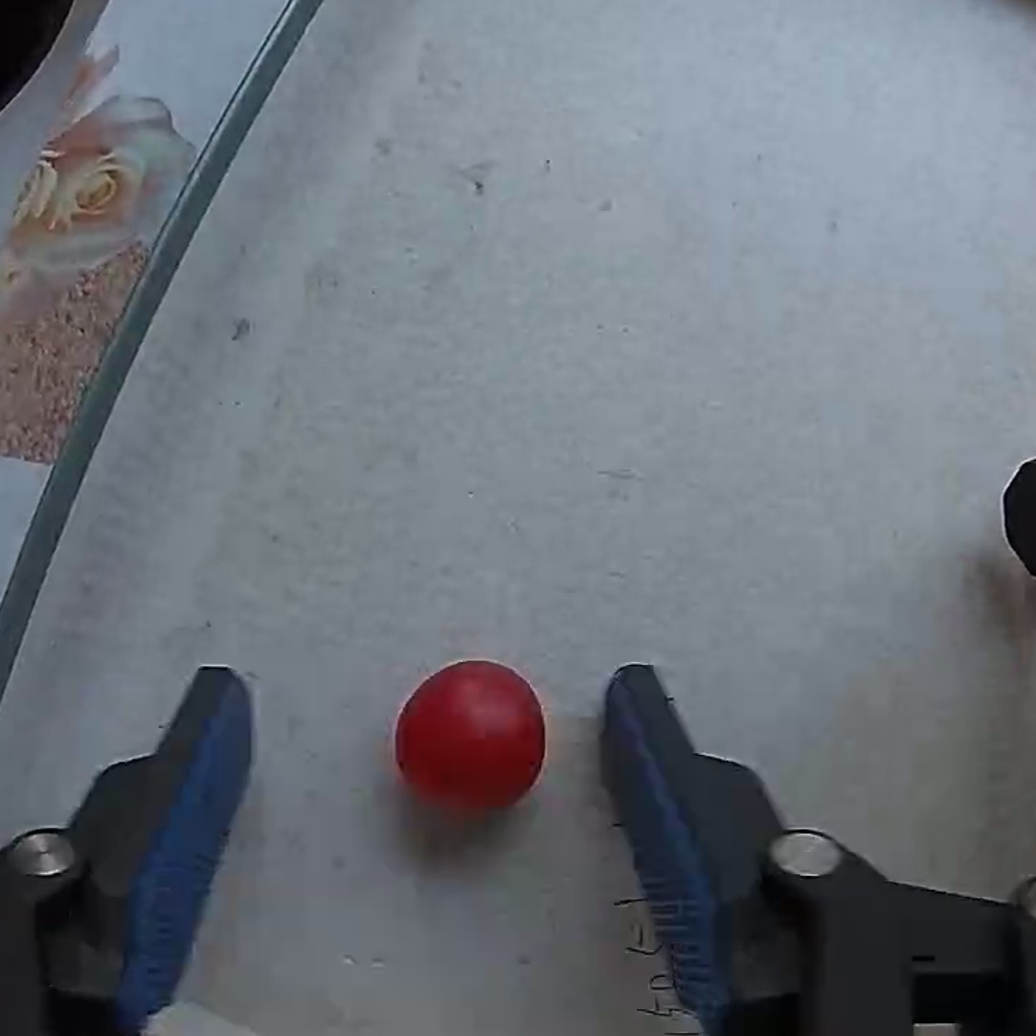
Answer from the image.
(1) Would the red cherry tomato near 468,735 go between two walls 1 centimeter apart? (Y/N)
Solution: N
